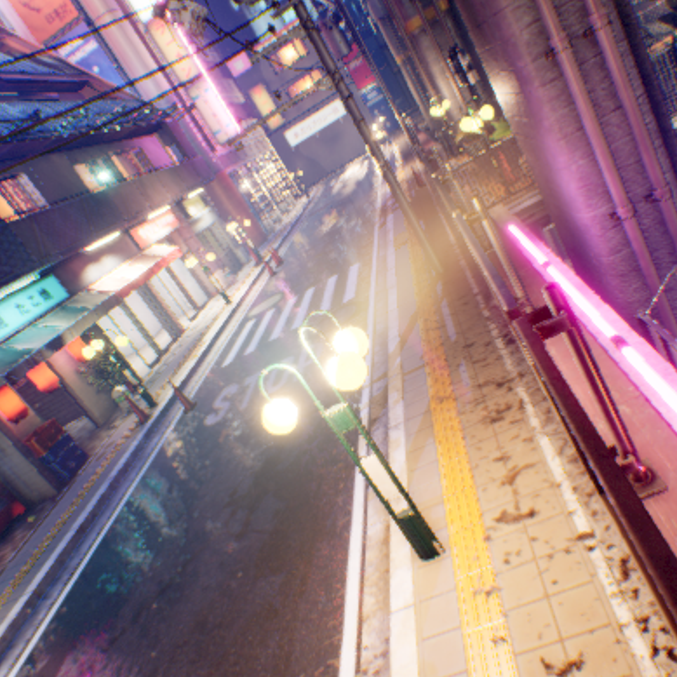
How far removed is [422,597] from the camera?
454cm

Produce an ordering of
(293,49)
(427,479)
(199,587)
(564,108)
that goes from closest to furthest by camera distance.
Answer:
(427,479) < (199,587) < (564,108) < (293,49)

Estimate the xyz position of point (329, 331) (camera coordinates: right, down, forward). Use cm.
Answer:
(-18, -16, 1250)

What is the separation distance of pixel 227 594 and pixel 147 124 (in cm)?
2098

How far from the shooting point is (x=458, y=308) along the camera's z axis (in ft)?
29.9

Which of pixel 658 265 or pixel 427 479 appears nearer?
pixel 427 479

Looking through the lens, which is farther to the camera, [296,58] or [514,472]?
[296,58]

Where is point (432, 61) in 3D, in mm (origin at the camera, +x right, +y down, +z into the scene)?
(3456, -10126, 20179)

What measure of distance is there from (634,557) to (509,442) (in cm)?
301

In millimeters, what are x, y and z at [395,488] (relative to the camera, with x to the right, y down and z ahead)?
(479, 1233, 4596)

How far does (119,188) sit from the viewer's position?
18.3 m

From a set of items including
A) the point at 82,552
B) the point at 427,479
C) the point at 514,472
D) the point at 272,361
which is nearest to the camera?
the point at 514,472

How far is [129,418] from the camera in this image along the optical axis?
14565 millimetres

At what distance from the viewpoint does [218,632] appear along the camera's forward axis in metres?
5.90

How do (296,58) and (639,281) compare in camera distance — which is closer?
(639,281)

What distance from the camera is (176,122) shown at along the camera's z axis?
85.4 ft

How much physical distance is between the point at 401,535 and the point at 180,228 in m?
20.8

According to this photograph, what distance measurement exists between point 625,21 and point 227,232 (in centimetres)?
2192

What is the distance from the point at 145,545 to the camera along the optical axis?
849 cm

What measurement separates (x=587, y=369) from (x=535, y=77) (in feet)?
21.3

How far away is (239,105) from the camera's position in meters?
43.3

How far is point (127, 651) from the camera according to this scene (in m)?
6.47

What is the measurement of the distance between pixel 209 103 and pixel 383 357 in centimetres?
2610
